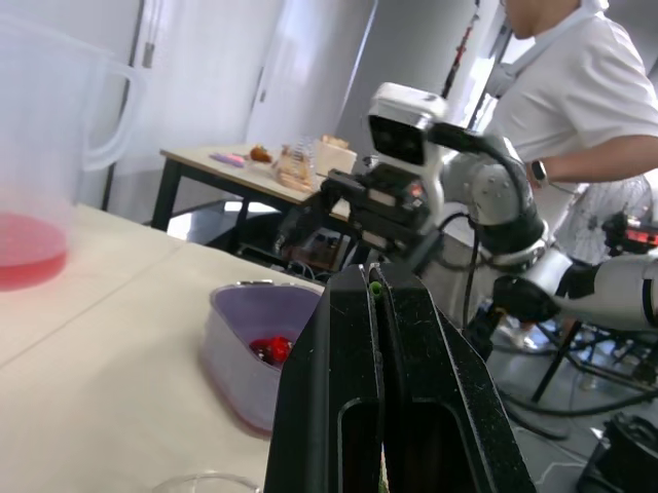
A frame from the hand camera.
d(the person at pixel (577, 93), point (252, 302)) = 86.1 cm
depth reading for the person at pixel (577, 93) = 88.0 cm
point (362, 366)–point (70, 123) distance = 48.4 cm
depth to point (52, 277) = 46.4 cm
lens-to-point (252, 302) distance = 45.1 cm
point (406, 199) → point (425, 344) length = 23.6 cm
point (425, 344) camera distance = 6.4 cm
